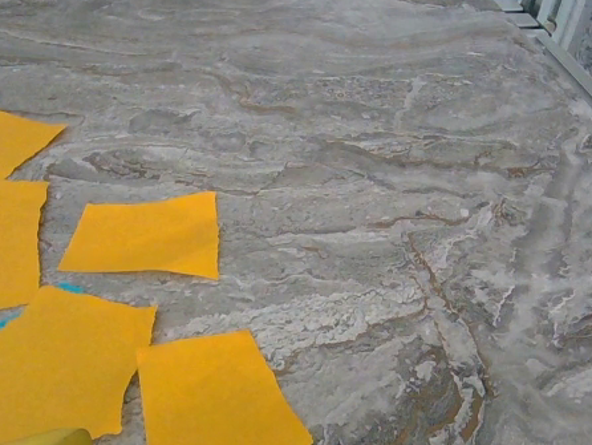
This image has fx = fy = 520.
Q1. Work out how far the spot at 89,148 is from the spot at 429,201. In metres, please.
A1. roughly 0.168 m

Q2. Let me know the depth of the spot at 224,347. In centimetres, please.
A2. roughly 18.4 cm

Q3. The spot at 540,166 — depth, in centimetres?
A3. roughly 25.7 cm

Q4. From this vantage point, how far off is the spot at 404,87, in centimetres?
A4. roughly 31.0 cm

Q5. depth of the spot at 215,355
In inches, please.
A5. roughly 7.2 in

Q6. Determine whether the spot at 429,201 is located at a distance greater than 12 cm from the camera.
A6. yes

